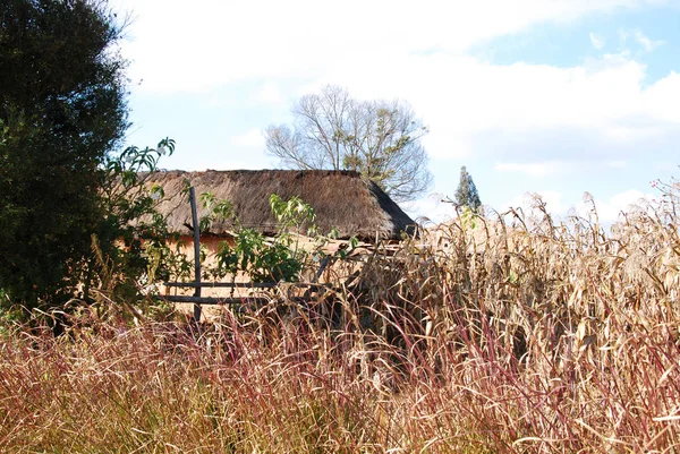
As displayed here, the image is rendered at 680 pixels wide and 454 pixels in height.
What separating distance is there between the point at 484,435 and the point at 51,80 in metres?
5.90

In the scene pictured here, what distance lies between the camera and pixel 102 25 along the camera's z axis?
7492mm

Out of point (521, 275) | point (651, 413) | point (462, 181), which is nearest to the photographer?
point (651, 413)

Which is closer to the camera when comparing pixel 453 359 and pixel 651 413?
pixel 651 413

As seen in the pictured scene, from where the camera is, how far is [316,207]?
14055 mm

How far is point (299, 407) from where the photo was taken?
324 centimetres

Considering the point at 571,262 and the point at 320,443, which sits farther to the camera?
the point at 571,262

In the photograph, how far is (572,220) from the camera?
6273 millimetres

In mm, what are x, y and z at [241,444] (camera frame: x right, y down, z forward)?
(-438, 972, 3295)

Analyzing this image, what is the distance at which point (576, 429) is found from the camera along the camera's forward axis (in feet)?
8.93

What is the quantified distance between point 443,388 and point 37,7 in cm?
593

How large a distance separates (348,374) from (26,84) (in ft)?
16.5

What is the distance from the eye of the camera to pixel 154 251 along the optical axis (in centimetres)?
716

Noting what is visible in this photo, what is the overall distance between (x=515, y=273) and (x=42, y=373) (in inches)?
149

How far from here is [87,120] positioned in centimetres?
730

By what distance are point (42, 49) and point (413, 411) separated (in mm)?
5625

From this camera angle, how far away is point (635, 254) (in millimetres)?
3178

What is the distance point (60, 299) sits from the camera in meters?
6.68

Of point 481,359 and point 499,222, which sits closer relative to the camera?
point 481,359

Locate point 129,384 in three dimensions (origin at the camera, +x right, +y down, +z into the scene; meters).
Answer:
(-1.05, 0.79, 3.68)

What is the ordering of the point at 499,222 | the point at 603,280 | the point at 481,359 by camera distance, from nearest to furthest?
the point at 481,359
the point at 603,280
the point at 499,222

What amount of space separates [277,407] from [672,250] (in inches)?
100

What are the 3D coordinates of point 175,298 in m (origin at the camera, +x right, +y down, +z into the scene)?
(-1.54, 0.67, 6.88)
